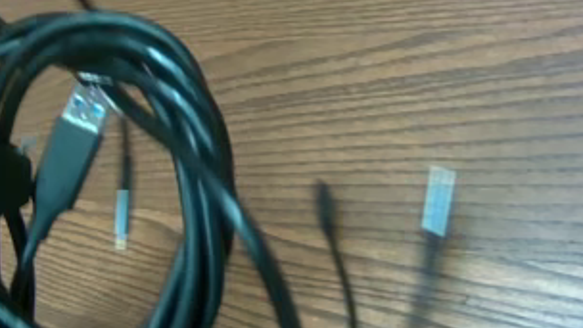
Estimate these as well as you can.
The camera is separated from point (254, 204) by 35 centimeters.
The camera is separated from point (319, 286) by 31 centimeters.
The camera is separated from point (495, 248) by 28 centimeters.
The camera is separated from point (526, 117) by 31 centimeters.
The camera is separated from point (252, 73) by 39 centimeters.
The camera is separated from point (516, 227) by 28 centimeters.
